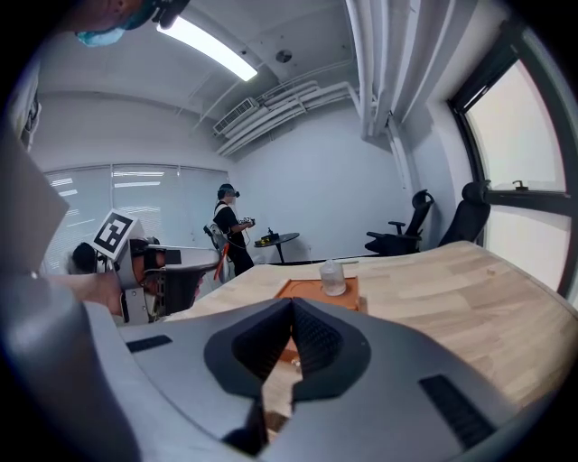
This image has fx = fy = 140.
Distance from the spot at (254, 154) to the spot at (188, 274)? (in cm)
Best guess: 301.7 cm.
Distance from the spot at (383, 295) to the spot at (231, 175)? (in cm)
Best guess: 321.0 cm.
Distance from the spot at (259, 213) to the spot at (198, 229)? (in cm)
Best guess: 122.7 cm.
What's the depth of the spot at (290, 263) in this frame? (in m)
I'd estimate 2.703 m.
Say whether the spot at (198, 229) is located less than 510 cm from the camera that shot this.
yes
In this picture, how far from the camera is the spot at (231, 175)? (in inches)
The spot at (231, 175) sits about 108.6 in away.
